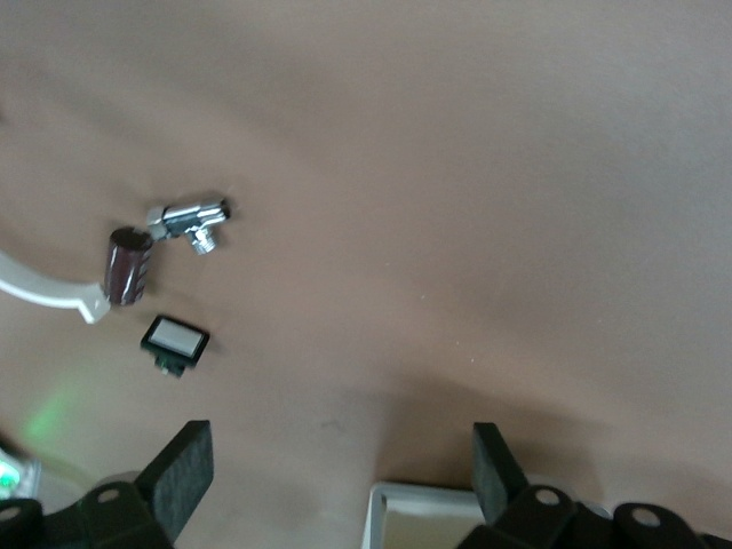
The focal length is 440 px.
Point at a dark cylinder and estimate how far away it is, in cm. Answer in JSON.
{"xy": [130, 245], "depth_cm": 33.2}
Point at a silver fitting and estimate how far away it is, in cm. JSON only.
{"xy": [191, 220], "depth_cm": 31.8}
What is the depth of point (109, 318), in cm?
41.0
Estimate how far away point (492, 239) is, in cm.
32.5
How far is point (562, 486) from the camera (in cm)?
50.5
